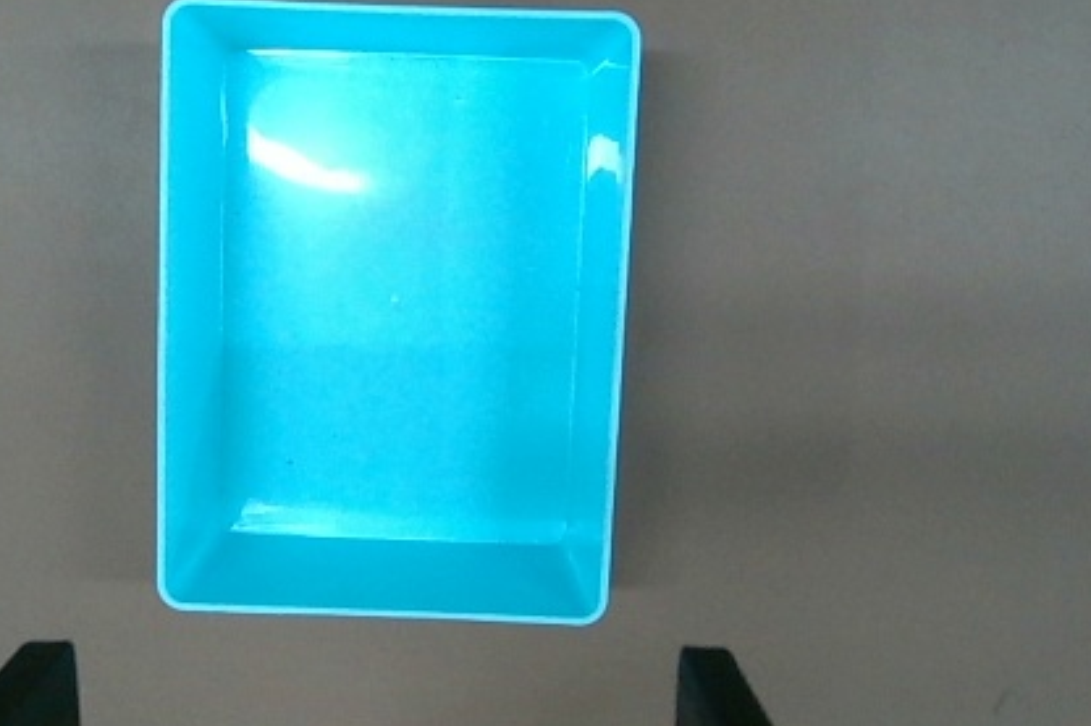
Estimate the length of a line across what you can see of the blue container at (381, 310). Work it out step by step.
Physical size ≈ 24.7 cm
Opposite edges: (158, 302), (624, 320)
Size in pixels = √((624 - 158)² + (320 - 302)²) = 466 px
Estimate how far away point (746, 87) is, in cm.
61.1
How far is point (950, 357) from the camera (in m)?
0.628
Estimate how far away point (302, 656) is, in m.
0.647
